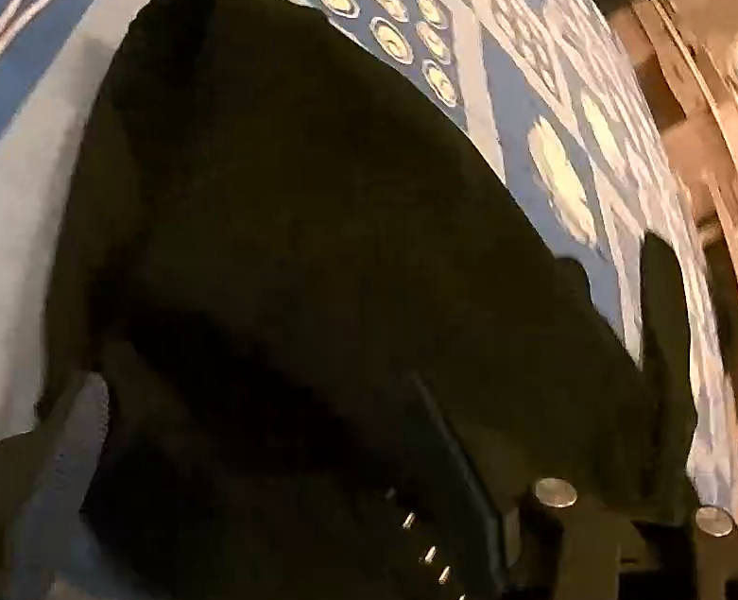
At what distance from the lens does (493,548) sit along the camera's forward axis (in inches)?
3.03

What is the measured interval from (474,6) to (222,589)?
1.747 feet

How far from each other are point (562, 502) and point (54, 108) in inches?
6.48

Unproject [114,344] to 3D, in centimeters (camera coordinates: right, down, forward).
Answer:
(-6.4, 1.2, 13.7)

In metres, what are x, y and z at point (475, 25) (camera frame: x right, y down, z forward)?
(0.106, -0.245, 0.480)

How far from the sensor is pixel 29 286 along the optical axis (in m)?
0.128

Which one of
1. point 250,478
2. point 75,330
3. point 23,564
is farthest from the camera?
point 250,478

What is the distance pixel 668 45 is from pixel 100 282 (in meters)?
3.132

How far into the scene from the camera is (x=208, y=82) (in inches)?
6.95

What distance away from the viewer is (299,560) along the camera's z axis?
0.515 feet

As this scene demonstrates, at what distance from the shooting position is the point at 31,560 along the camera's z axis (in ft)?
0.204

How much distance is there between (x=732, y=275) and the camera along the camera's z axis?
201.5 cm

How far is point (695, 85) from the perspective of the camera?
227.2cm

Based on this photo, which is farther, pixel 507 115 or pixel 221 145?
pixel 507 115

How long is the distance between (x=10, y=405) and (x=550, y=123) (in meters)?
0.543

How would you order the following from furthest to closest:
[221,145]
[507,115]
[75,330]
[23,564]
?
[507,115] → [221,145] → [75,330] → [23,564]

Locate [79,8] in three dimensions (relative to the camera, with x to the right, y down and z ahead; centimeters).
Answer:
(-9.7, -10.0, 16.3)

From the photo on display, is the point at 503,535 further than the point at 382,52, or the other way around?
the point at 382,52

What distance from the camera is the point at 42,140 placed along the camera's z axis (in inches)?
5.55

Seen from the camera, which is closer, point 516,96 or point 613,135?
point 516,96

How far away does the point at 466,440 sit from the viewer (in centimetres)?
9.5

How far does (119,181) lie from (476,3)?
486 mm

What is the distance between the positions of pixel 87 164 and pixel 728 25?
3.739 m
